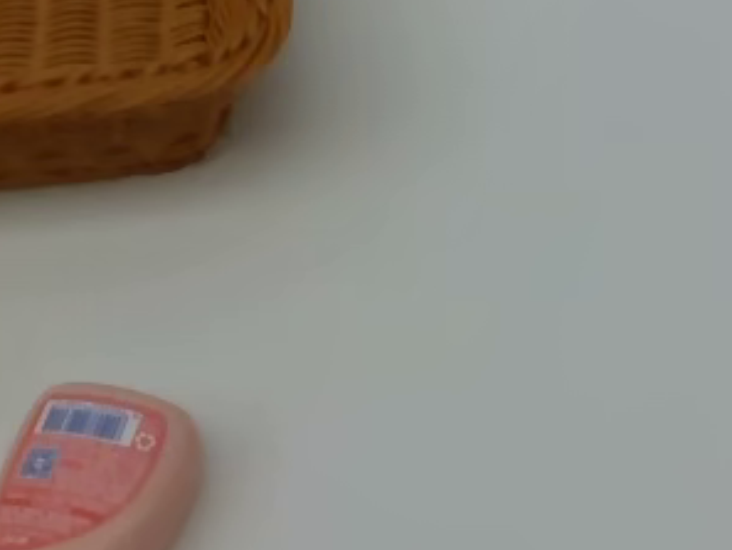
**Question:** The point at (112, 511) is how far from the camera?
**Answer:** About 38.9 centimeters from the camera.

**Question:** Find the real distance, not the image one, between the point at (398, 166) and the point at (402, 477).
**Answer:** I get 12.6 centimeters.

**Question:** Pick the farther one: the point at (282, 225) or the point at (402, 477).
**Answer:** That would be the point at (282, 225).

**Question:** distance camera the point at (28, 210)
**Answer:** Close to 50.1 centimeters.

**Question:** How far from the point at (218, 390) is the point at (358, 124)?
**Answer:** My estimate is 12.2 centimeters.

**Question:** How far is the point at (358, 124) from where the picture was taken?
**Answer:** Its depth is about 51.7 centimeters.

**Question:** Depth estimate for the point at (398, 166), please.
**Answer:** Depth: 50.1 centimeters.

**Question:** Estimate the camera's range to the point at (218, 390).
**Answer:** 44.2 centimeters, roughly.

